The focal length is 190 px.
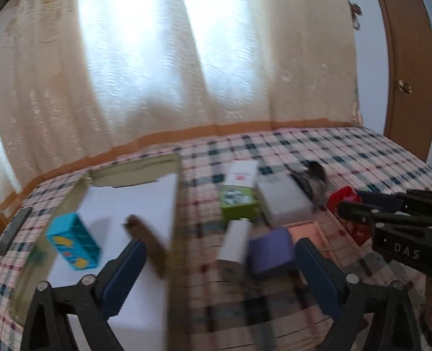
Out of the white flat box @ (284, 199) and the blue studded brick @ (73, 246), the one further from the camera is the white flat box.
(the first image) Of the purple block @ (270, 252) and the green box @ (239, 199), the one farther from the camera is the green box.
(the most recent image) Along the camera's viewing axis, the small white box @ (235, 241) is 6.0 inches out.
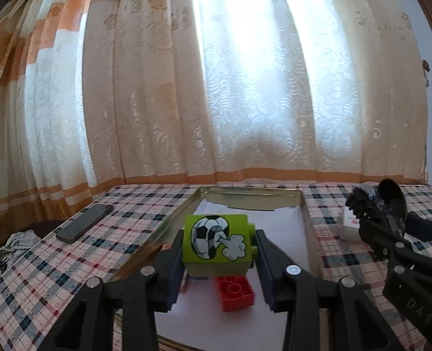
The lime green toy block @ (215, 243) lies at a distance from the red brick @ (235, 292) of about 3.6 inches.
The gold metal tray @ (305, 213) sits 11.0 inches from the camera.
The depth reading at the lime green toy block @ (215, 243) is 3.9 inches.
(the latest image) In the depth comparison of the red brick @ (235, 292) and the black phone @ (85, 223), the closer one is the red brick.
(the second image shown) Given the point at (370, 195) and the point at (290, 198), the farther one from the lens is the point at (290, 198).
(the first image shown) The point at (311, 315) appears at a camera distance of 4.3 inches.
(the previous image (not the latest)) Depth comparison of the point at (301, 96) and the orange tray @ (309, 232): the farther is the point at (301, 96).
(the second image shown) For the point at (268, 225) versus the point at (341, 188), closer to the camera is the point at (268, 225).
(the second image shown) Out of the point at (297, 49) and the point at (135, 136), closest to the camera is the point at (297, 49).
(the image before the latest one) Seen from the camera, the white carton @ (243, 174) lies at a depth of 10.6 inches.
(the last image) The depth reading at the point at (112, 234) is 12.1 inches.
